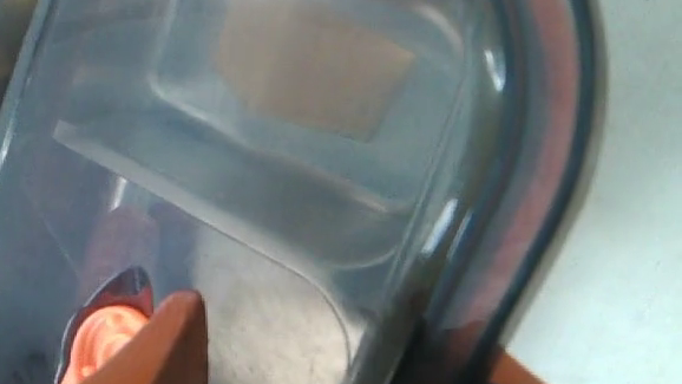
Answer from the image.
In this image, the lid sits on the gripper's left.
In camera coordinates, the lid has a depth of 196 mm.
